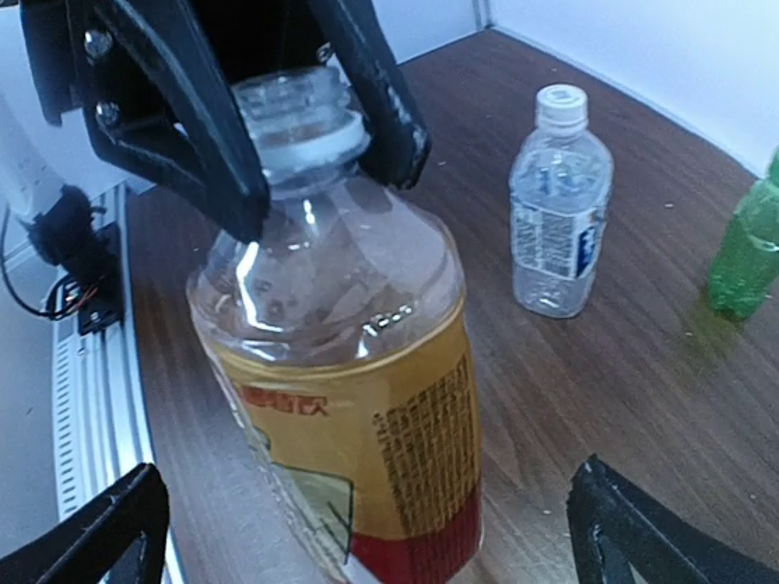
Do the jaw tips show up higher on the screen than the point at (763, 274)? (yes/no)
No
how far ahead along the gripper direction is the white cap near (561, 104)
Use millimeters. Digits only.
205
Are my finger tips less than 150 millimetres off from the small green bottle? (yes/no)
No
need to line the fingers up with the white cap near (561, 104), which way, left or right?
right
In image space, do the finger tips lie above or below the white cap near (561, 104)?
Below
